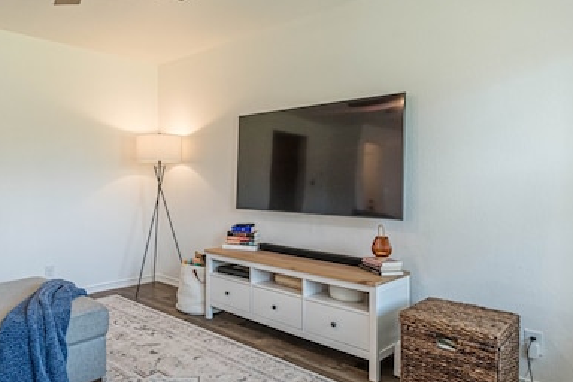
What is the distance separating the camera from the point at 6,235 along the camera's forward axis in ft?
11.5

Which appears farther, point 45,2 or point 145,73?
point 145,73

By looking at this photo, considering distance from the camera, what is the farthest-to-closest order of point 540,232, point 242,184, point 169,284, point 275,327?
1. point 169,284
2. point 242,184
3. point 275,327
4. point 540,232

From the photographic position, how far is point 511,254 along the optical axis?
2.68 meters

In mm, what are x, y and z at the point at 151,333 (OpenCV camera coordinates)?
(-1008, 1054, 3101)

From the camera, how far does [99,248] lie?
166 inches

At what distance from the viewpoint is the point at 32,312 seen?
197 cm

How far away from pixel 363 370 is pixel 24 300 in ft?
6.64

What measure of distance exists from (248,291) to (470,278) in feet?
4.82

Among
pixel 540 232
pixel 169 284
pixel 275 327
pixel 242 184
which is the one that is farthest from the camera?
pixel 169 284

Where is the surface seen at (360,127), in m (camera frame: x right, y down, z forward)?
(0.48, -0.44, 3.08)

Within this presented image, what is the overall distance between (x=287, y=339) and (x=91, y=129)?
9.04 feet

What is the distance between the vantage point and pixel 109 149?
4.28 metres

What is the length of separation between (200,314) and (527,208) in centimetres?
243

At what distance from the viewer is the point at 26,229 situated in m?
3.64

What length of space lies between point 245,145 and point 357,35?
1274 mm

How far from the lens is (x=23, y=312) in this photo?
2005 mm

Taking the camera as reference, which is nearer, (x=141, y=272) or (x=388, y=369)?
(x=388, y=369)

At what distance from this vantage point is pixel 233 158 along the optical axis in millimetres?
4028

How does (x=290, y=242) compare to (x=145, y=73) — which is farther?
(x=145, y=73)

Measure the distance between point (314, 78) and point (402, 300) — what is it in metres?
1.75

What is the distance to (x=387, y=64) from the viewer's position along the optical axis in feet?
10.2

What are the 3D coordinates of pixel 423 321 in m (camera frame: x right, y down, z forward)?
(0.67, 0.66, 2.36)
